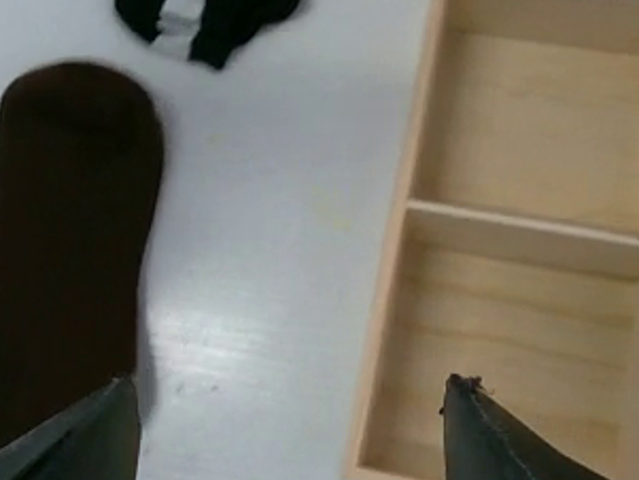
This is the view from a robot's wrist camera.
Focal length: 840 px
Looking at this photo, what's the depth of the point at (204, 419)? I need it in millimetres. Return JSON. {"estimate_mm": 371}
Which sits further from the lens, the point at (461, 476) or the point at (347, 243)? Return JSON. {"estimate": "point at (347, 243)"}
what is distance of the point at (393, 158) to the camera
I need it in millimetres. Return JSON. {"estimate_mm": 399}
